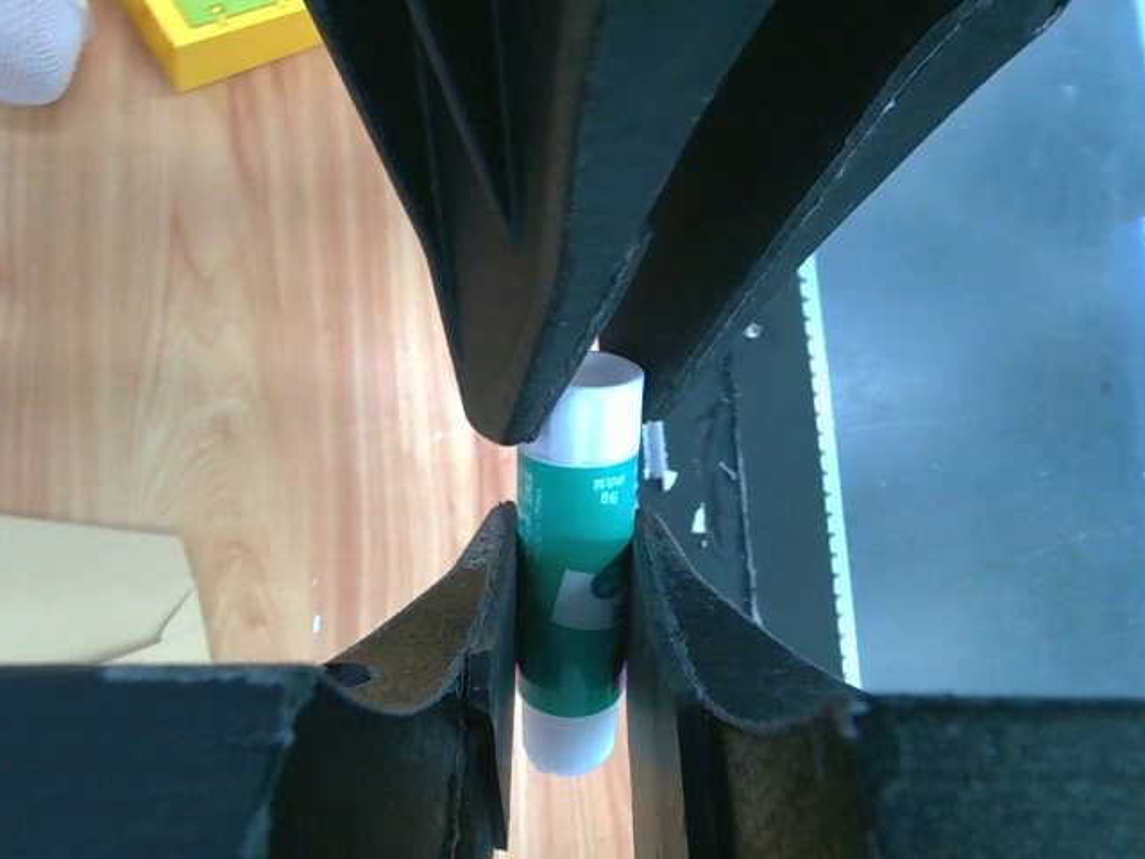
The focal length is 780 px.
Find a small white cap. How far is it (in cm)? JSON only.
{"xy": [589, 437], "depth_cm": 11.2}
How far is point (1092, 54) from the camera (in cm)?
58.7
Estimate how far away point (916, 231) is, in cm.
47.8
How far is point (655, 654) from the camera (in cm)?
9.0
